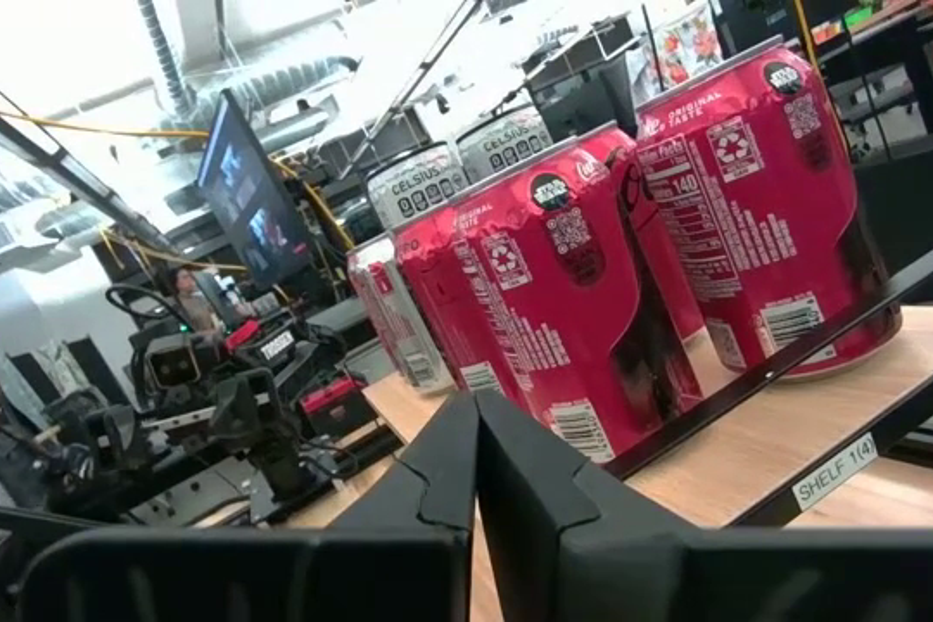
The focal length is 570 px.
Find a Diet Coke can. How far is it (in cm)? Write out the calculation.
Position in the image: (562, 284)
Edges: (511, 170), (639, 441)
Size in pixels = sqrt((639 - 511)**2 + (441 - 170)**2) = 300 px
True size ~ 11.0 cm
Depth = focal length * true size / size in pixels = 570 * 11.0 / 300 = 20.9 cm
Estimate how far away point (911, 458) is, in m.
0.330
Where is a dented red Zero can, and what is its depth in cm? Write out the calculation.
Position in the image: (743, 156)
Edges: (708, 72), (815, 323)
Size in pixels = sqrt((815 - 708)**2 + (323 - 72)**2) = 273 px
True size ~ 10.2 cm
Depth = focal length * true size / size in pixels = 570 * 10.2 / 273 = 21.3 cm
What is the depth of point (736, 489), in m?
0.182
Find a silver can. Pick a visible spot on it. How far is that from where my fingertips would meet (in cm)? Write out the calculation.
Where the fingertips would meet: at (482, 410), depth ~ 10.9 cm
Silver can: at (508, 137), depth ~ 34.6 cm
Forward = object depth - fingertip depth = 34.6 - 10.9 = 23.7 cm
Right of the fingertips ~ 3.9 cm
Down from the fingertips ~ -12.7 cm
Distance = sqrt(forward**2 + right**2 + down**2) = sqrt(23.7**2 + 3.9**2 + (-12.7)**2) = 27.2 cm
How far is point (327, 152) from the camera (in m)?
4.877
